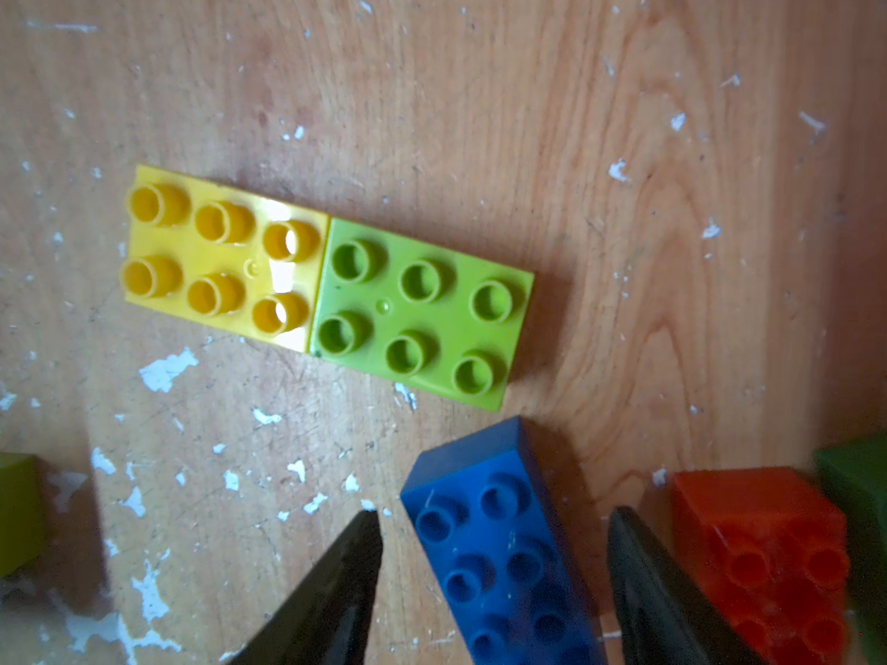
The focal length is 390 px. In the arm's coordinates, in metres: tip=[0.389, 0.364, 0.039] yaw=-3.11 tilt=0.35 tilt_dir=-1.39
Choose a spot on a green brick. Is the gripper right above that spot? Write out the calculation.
Green brick: pixel (420, 314)
Spot straight below the gripper: (499, 533)
Offset right in the image ~ -0.019 m
Offset up in the image ~ 0.050 m
Image right, in the arm's axes = (cos(yaw), sin(yaw)) = (cos(-3.11), sin(-3.11)) = (-1.000, -0.032)
Image up, in the arm's axes = (-sin(yaw), cos(yaw)) = (0.032, -1.000)
Move = offset right * image right + offset up * image up = -0.019 * (-1.000, -0.032) + 0.050 * (0.032, -1.000) = (0.021, -0.049) m
Target = tip + move = (0.389, 0.364) + (0.021, -0.049) = (0.410, 0.315) m
Distance to move = sqrt(0.021**2 + (-0.049)**2) = 0.053 m
Lined up (within 0.02 m)? 0.053 >= 0.02, so no
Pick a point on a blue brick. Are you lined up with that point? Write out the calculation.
Blue brick: pixel (478, 507)
Spot straight below the gripper: (499, 533)
Offset right in the image ~ -0.005 m
Offset up in the image ~ 0.008 m
Image right, in the arm's axes = (cos(yaw), sin(yaw)) = (cos(-3.11), sin(-3.11)) = (-1.000, -0.032)
Image up, in the arm's axes = (-sin(yaw), cos(yaw)) = (0.032, -1.000)
Move = offset right * image right + offset up * image up = -0.005 * (-1.000, -0.032) + 0.008 * (0.032, -1.000) = (0.005, -0.008) m
Target = tip + move = (0.389, 0.364) + (0.005, -0.008) = (0.394, 0.356) m
Distance to move = sqrt(0.005**2 + (-0.008)**2) = 0.009 m
Lined up (within 0.02 m)? 0.009 < 0.02, so yes
